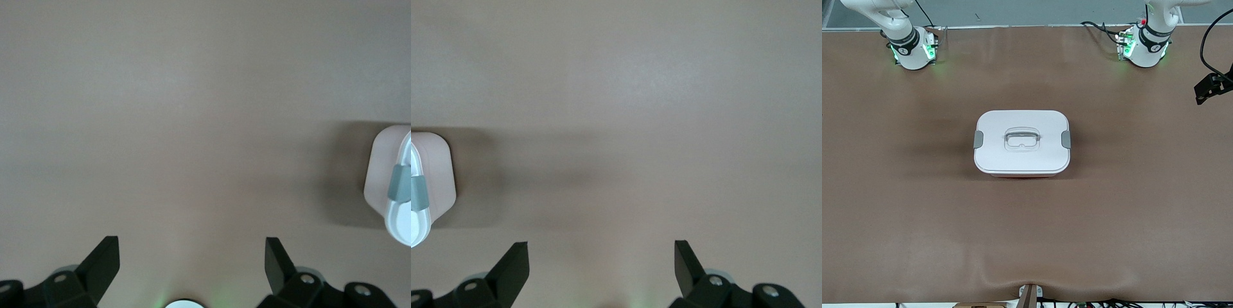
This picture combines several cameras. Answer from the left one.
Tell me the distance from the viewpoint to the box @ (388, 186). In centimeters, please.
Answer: 46.3 cm.
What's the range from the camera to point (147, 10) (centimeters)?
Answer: 55.1 cm.
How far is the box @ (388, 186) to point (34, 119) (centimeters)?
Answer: 80.7 cm.
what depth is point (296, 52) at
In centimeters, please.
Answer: 54.2 cm.
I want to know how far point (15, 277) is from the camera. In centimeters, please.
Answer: 72.2 cm.
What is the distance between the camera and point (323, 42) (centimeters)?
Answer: 53.4 cm.
